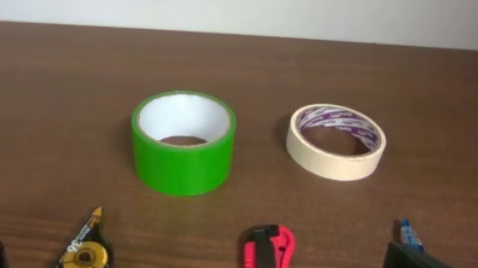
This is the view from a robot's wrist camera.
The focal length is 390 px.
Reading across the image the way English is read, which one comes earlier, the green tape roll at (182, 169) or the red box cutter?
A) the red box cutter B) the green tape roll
B
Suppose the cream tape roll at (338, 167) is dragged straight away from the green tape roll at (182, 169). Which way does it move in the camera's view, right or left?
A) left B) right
B
